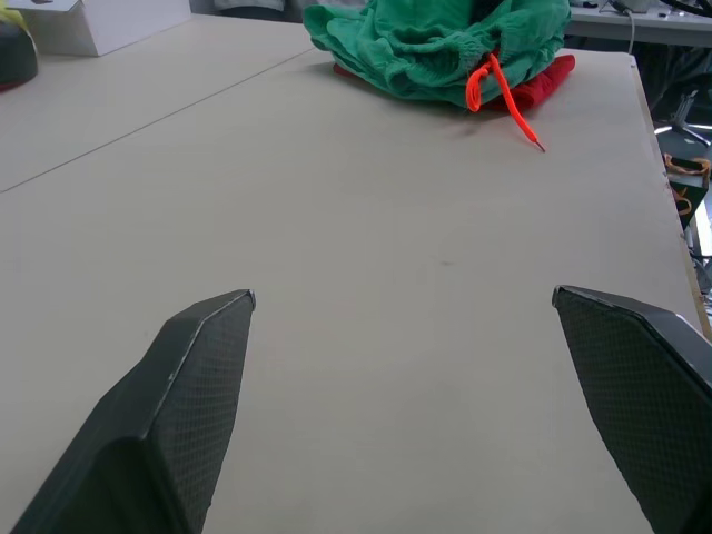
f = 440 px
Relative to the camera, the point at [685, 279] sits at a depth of 21.9 cm.
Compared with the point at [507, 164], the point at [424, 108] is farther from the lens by 9.0 cm.
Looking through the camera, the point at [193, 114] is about 39.2 cm away.
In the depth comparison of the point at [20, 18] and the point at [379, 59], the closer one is the point at [379, 59].
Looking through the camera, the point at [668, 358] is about 6.4 cm away.
